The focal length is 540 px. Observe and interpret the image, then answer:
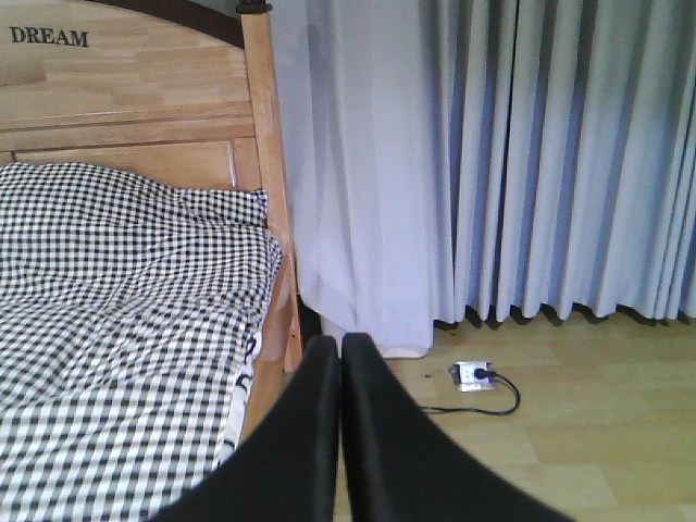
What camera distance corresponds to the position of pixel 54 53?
1.29 metres

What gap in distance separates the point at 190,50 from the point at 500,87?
824 mm

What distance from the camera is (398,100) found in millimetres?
1428

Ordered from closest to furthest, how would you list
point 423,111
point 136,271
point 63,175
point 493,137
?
1. point 136,271
2. point 63,175
3. point 423,111
4. point 493,137

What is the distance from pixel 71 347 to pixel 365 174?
0.88 metres

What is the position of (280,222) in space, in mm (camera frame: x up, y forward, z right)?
(38, 1425, -149)

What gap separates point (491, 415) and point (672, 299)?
0.77 m

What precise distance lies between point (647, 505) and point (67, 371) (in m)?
1.16

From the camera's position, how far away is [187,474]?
621 millimetres

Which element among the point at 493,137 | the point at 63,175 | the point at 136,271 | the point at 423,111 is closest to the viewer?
the point at 136,271

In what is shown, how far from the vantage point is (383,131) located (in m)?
1.45

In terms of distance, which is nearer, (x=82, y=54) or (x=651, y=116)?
(x=82, y=54)

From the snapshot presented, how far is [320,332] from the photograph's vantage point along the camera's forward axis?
1655 mm

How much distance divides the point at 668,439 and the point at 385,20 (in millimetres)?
1254

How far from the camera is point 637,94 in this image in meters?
1.49

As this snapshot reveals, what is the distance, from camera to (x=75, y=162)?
134.9 cm

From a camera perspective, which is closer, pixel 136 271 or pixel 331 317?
pixel 136 271

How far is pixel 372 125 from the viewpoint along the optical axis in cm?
145.2

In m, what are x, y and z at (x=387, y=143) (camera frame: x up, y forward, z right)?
(0.254, 1.460, 0.139)

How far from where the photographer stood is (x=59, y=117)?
4.410ft

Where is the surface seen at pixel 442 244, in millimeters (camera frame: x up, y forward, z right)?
(-23, 1649, 323)

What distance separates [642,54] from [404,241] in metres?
0.81

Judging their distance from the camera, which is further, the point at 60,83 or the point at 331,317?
the point at 331,317
